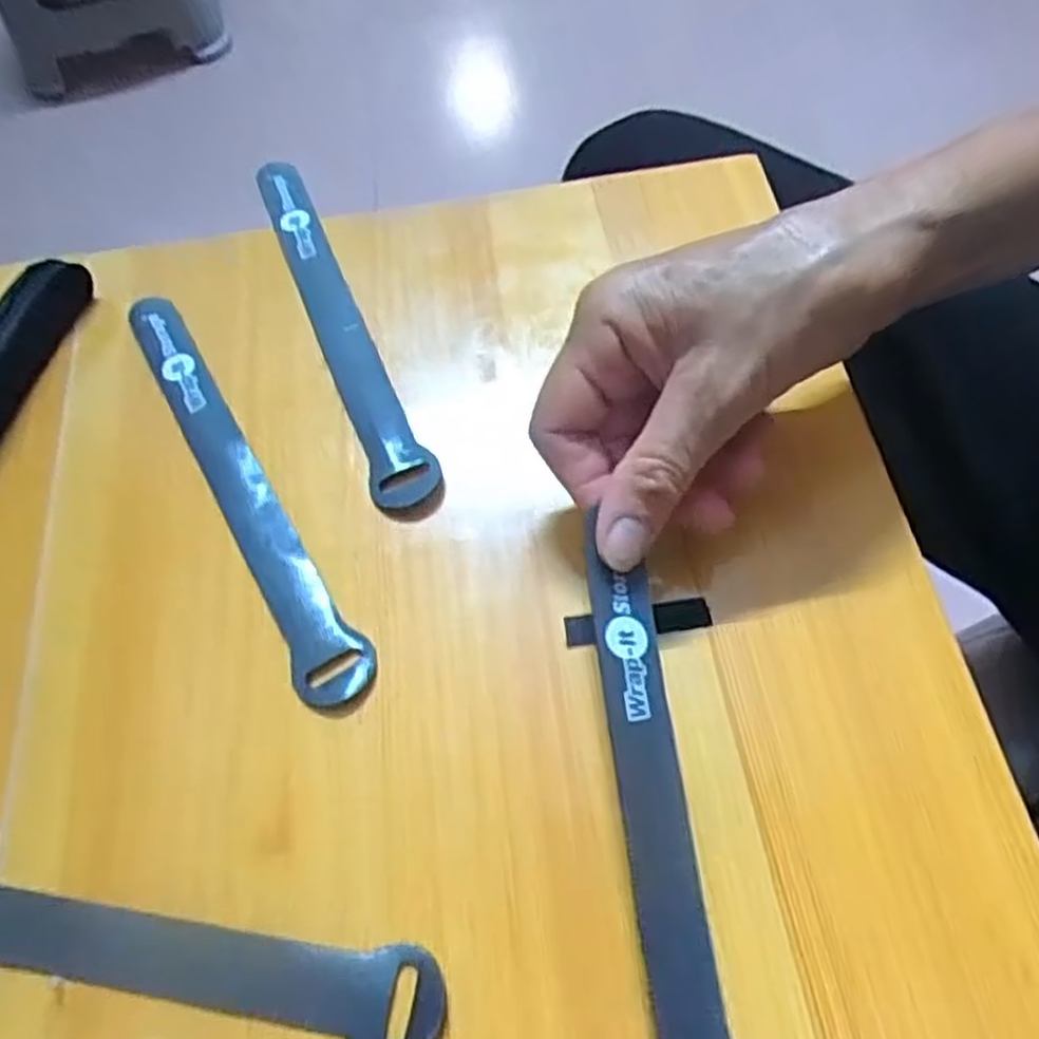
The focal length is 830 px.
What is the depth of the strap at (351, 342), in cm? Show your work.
Edge pixels: (287, 163), (415, 513)
Real span ≈ 15.3 cm
Span in pixels = √((415 − 287)² + (513 − 163)²) = 373 px
Depth = focal length × real span / span in pixels = 830 × 15.3 / 373 = 34.0 cm
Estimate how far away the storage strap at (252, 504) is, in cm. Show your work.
Edge pixels: (149, 298), (352, 704)
Real span ≈ 16.7 cm
Span in pixels = √((352 − 149)² + (704 − 298)²) = 454 px
Depth = focal length × real span / span in pixels = 830 × 16.7 / 454 = 30.5 cm
